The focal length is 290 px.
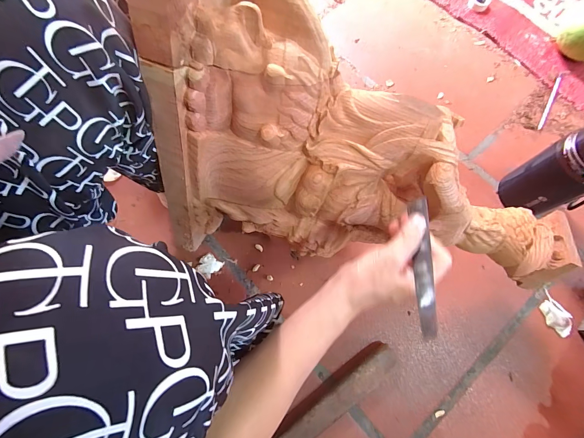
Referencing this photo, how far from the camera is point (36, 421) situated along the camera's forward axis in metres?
0.092

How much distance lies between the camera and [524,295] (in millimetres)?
547

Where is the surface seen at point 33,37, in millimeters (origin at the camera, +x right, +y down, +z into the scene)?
(-157, -110, 179)

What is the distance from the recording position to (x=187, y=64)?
0.850ft

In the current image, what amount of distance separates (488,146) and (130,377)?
764 millimetres

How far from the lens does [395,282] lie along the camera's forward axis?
0.278 m

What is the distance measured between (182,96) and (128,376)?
0.245 meters

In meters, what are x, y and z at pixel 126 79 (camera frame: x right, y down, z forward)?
(-0.125, -0.106, 0.223)

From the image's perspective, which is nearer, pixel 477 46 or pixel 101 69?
pixel 101 69

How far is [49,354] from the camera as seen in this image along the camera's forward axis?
9.5 cm

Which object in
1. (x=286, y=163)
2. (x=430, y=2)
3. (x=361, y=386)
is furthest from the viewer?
(x=430, y=2)

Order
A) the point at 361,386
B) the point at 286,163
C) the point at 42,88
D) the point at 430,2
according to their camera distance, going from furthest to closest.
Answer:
the point at 430,2 > the point at 361,386 > the point at 286,163 > the point at 42,88

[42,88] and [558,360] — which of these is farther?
[558,360]

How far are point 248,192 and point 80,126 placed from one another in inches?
7.54

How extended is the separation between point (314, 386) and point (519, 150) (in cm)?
64.4

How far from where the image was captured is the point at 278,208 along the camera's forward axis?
16.77 inches

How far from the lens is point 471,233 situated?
1.312 ft

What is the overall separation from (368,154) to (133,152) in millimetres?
245

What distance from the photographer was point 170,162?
343 millimetres

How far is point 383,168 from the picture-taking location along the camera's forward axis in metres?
0.335

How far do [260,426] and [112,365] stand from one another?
0.226 metres

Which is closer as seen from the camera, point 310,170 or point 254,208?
point 310,170

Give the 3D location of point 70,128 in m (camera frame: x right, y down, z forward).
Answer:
(-0.169, -0.069, 0.224)
